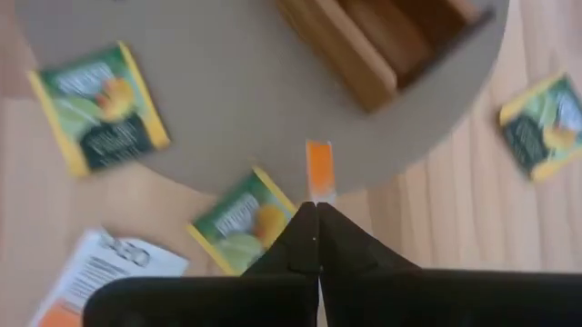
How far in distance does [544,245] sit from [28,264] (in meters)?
0.37

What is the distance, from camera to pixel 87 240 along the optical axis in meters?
0.19

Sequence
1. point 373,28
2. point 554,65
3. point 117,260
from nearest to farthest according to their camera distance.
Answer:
point 117,260 → point 373,28 → point 554,65

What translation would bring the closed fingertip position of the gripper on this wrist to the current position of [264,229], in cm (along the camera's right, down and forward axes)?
(-2.7, 2.6, 9.6)

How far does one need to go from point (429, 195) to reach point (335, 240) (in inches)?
6.87

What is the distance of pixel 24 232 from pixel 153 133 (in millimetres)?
104

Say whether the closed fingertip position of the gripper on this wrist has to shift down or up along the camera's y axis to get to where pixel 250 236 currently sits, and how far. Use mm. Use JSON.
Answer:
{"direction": "down", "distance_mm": 31}

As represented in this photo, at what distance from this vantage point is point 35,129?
0.19m

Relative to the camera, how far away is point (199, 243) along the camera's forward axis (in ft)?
0.66

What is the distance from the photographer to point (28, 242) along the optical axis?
18.9 cm

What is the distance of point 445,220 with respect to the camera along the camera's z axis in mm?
222

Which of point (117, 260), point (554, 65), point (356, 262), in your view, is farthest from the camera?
point (554, 65)

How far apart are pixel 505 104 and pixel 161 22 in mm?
270

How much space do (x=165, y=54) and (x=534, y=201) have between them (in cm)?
30.2

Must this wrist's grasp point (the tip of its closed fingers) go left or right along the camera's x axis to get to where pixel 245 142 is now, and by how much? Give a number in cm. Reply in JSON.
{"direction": "left", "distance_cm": 4.0}

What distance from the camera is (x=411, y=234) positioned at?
21.8 cm

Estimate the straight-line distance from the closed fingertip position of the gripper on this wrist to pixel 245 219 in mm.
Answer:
105

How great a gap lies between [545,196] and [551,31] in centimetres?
13.8

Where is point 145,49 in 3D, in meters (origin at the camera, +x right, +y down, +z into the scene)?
(-0.099, -0.081, 0.204)

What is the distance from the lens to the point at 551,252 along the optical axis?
0.755 feet

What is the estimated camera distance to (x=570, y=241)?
9.15 inches

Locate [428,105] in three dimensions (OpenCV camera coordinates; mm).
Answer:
(108, -46, 225)

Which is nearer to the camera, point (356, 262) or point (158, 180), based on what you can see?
point (356, 262)

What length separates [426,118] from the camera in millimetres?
224

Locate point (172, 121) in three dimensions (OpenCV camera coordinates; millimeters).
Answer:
(-80, -30, 203)

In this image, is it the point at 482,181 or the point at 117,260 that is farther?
the point at 482,181

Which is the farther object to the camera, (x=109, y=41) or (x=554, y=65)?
(x=554, y=65)
